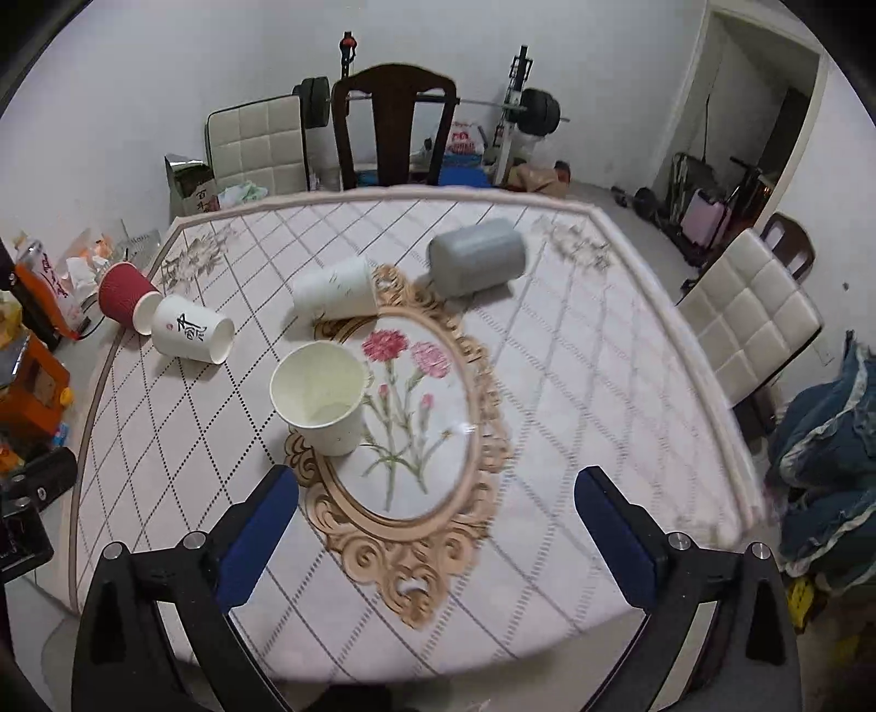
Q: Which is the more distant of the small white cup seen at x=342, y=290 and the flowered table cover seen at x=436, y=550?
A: the small white cup
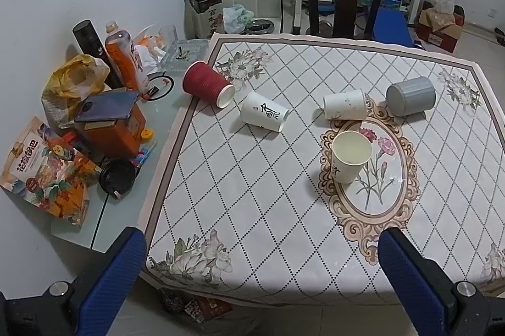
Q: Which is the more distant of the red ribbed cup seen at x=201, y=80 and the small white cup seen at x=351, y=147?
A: the red ribbed cup
